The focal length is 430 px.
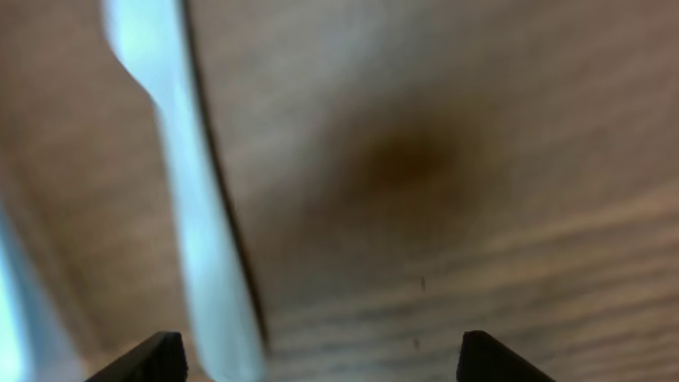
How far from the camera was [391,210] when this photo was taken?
0.133 metres

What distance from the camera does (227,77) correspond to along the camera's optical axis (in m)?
0.128

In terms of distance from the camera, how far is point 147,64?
0.128 meters

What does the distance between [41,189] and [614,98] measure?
0.179 metres

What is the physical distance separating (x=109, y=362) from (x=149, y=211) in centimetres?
5.9

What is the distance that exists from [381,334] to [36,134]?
0.130m

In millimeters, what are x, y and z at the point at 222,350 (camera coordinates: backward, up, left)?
(-144, -54, 40)

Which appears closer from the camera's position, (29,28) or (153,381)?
(153,381)

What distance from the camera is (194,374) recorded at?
14.6 centimetres

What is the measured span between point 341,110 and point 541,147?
0.060 meters

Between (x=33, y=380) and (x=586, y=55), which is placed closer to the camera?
(x=586, y=55)

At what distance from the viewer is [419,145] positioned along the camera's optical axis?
130 millimetres

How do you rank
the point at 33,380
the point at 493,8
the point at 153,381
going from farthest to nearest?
the point at 33,380, the point at 493,8, the point at 153,381

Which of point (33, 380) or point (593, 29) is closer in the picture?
point (593, 29)

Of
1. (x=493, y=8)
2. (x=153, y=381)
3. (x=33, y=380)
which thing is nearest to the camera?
(x=153, y=381)

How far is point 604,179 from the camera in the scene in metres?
0.130

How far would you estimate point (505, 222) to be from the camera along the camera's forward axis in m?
0.133

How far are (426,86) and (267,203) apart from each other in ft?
0.195

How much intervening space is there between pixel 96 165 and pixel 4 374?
86 mm

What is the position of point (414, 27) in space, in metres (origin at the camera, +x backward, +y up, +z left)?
(-0.124, 0.047, -0.021)

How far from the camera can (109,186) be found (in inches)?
5.35

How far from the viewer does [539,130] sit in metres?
0.128

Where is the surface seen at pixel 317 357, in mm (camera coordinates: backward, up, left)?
(-143, -56, 7)
